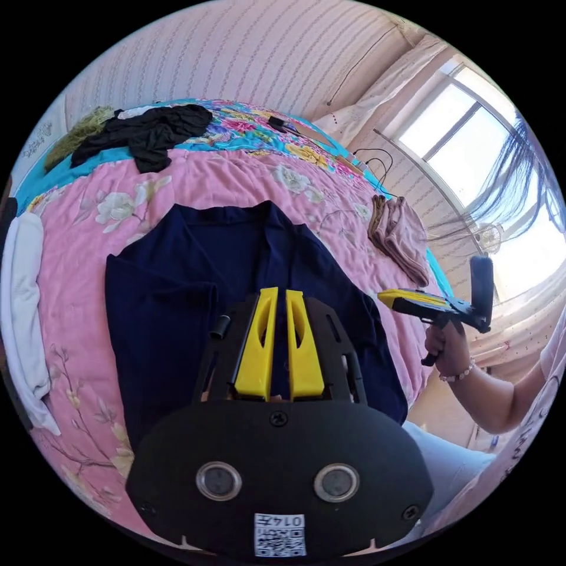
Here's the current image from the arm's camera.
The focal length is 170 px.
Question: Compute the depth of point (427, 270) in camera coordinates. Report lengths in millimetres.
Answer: Roughly 488 millimetres.

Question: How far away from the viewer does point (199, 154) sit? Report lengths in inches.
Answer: Roughly 13.6 inches.

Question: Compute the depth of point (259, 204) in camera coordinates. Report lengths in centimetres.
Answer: Roughly 31.5 centimetres.

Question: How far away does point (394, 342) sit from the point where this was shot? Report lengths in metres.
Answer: Roughly 0.341 metres.

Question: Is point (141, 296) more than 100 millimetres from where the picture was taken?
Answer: Yep.

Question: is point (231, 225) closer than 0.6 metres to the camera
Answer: Yep.

